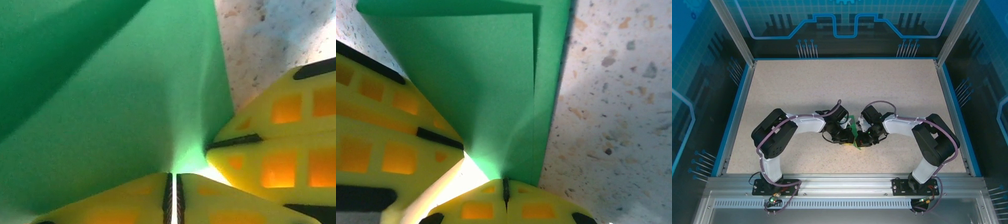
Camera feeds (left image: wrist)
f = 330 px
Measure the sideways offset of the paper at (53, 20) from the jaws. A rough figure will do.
Left by 2 cm
